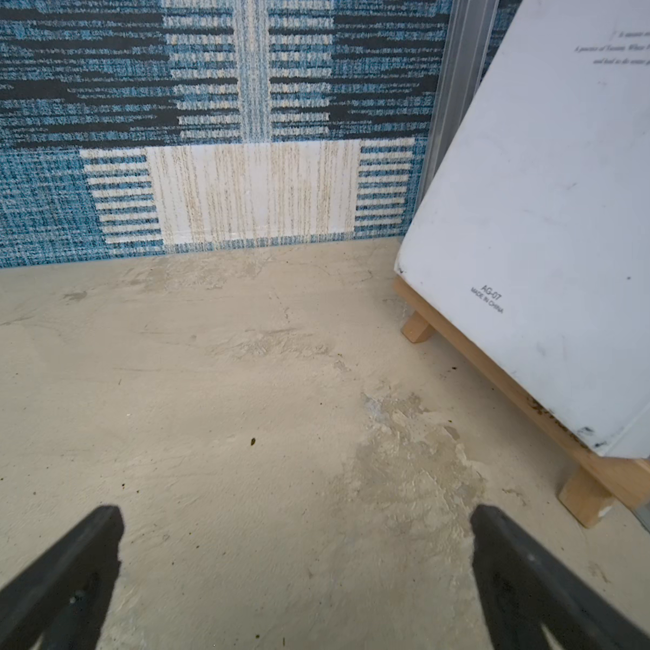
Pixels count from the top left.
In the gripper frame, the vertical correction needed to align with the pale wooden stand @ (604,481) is 6 cm down.
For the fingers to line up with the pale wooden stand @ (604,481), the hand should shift 15 cm to the right.
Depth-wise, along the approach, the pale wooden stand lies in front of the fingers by 6 cm.
